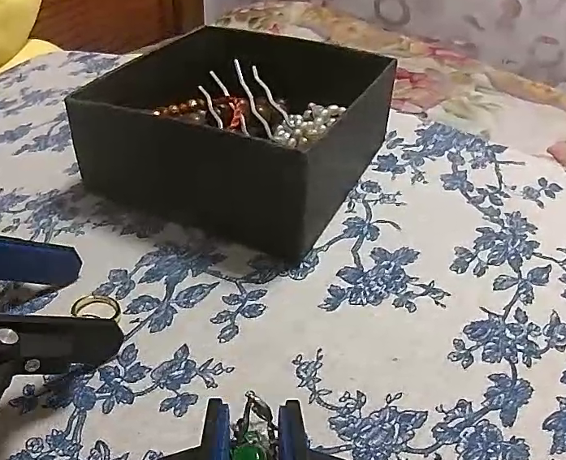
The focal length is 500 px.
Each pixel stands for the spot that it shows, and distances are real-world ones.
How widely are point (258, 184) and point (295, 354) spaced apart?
2.66 inches

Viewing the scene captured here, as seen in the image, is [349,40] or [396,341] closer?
[396,341]

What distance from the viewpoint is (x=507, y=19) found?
5.734ft

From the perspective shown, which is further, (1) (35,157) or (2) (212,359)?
(1) (35,157)

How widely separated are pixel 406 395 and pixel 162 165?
5.52 inches

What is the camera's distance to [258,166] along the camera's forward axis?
0.19m

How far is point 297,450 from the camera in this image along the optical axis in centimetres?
9.6

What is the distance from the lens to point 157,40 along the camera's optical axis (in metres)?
1.32

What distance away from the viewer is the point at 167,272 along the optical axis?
212 mm

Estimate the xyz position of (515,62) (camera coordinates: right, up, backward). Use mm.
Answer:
(955, 711, -1832)

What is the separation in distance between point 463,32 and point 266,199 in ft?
6.58

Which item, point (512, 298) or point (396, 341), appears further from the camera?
point (512, 298)

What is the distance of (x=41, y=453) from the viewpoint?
5.60 inches

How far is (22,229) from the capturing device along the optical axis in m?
0.23

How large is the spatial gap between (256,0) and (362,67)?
2180mm

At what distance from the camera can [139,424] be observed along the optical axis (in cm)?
15.4

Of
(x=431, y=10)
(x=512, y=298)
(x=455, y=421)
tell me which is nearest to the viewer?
(x=455, y=421)

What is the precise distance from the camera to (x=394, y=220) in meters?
0.24

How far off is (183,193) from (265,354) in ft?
0.28

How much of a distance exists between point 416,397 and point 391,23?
6.906 feet

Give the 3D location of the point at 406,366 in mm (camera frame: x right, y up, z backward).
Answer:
(46, -50, -177)

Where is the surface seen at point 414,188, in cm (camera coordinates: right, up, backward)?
(7.2, 2.4, -26.7)

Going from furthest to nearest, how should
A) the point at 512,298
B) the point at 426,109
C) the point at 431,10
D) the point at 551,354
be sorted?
the point at 431,10 → the point at 426,109 → the point at 512,298 → the point at 551,354
